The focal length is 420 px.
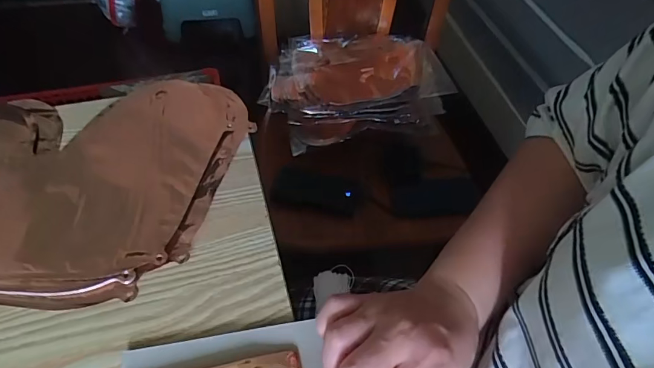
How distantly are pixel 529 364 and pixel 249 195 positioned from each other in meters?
0.253

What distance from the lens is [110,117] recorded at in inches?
16.89

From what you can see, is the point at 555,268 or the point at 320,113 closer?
the point at 555,268

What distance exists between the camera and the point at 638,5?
1.491 meters

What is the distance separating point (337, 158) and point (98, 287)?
0.536 metres

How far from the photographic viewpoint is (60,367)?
11.42 inches

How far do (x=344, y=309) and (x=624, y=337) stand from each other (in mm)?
151

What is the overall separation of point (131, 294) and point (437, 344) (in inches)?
8.99

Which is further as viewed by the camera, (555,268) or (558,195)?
(558,195)

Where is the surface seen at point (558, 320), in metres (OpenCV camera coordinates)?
(0.127, 0.074, 0.230)

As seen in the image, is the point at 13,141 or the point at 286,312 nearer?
the point at 286,312

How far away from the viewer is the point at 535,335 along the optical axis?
25.6 centimetres

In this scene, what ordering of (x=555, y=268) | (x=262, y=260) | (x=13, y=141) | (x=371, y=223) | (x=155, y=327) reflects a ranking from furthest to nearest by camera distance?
(x=371, y=223) → (x=13, y=141) → (x=262, y=260) → (x=155, y=327) → (x=555, y=268)

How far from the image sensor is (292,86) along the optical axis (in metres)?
0.828

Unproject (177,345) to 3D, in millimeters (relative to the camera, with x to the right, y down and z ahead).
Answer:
(-105, 114, 296)

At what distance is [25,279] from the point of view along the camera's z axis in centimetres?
32.3

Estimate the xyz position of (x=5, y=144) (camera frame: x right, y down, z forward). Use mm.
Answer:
(-302, -37, 395)

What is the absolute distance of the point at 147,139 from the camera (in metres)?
0.417

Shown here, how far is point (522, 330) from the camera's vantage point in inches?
10.86

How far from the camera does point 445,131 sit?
814mm

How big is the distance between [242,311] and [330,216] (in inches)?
18.51

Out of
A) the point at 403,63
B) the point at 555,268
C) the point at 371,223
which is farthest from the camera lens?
the point at 403,63

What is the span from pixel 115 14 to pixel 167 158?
1.828 meters
